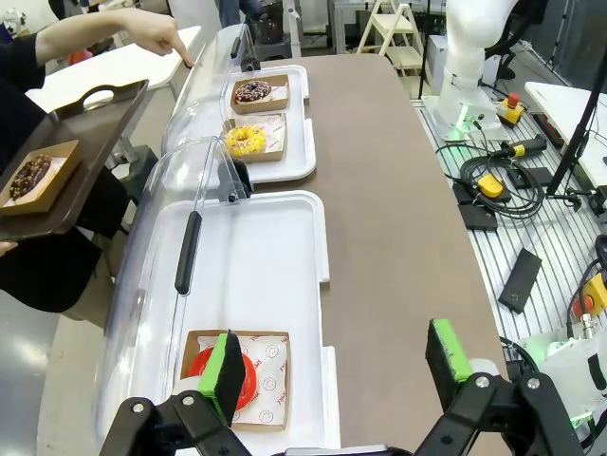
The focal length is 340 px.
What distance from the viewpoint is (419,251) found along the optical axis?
1.752 ft

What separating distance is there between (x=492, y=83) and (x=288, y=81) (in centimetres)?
191.4

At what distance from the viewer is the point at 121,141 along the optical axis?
4.638 feet

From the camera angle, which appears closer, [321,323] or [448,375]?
[448,375]

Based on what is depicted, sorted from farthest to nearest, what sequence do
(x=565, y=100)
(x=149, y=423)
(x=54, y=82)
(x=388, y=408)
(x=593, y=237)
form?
(x=54, y=82) > (x=565, y=100) > (x=593, y=237) > (x=388, y=408) > (x=149, y=423)

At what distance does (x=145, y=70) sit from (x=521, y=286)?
1368 millimetres

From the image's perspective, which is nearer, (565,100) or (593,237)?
(593,237)

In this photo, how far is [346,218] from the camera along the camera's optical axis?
58.6 cm

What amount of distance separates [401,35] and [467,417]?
2539 mm

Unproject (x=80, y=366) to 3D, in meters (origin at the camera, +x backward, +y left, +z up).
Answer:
(-1.339, 1.082, -0.651)

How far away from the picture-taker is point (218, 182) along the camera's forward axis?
1.953 ft

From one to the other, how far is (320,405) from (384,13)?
7.679 feet

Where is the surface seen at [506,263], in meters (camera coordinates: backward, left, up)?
(-0.665, -0.450, -0.069)

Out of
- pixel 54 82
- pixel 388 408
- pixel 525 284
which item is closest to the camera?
pixel 388 408

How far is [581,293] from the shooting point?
21.12 inches

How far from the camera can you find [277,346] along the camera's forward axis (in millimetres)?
454

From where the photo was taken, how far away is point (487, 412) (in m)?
0.08

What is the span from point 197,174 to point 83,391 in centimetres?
147.6

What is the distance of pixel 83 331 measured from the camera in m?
1.45

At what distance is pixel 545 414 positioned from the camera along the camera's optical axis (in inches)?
2.68

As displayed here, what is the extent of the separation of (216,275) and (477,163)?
2.374 ft

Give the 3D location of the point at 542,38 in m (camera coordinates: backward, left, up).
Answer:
(-2.657, -2.624, 2.112)

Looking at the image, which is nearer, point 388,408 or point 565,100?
point 388,408
